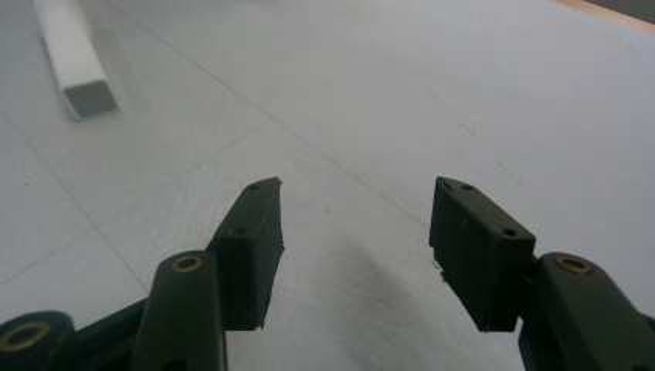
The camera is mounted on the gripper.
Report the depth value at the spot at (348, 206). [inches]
5.7

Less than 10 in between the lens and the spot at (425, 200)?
yes

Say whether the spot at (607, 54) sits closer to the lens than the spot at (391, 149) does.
no

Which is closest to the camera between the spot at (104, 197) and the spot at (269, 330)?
spot at (269, 330)

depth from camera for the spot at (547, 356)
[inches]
2.4

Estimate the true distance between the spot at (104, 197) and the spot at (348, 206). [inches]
4.0

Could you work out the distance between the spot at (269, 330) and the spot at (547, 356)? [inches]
3.2

